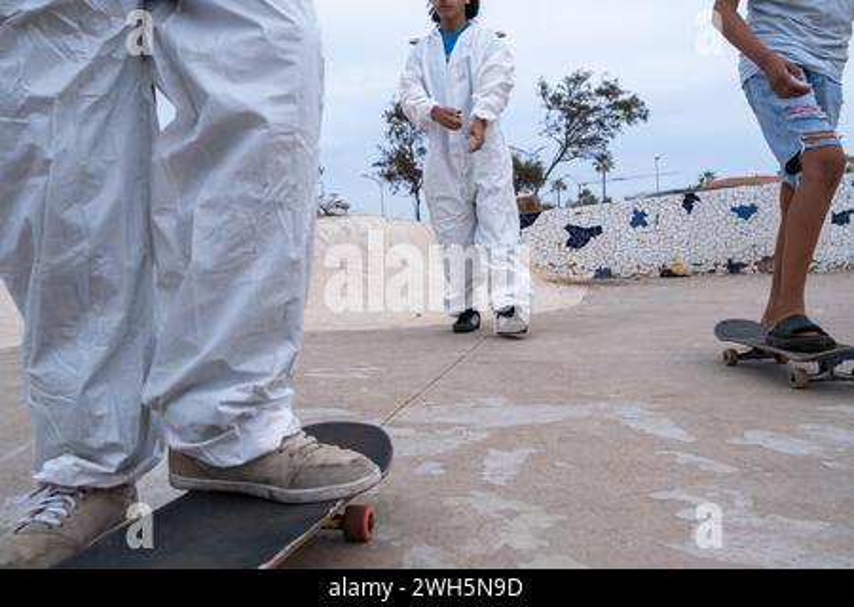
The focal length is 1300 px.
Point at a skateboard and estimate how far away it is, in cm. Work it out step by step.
Position in the image: (243, 522)
Edges: (61, 568), (388, 469)
Apparent size = √((388 - 61)² + (568 - 469)²) = 342 px
Real size ≈ 50.8 cm
Depth = focal length · real size / apparent size = 1300 · 50.8 / 342 = 193.1 cm
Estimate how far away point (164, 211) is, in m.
2.04
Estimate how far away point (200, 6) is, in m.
2.04
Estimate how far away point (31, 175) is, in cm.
202.9
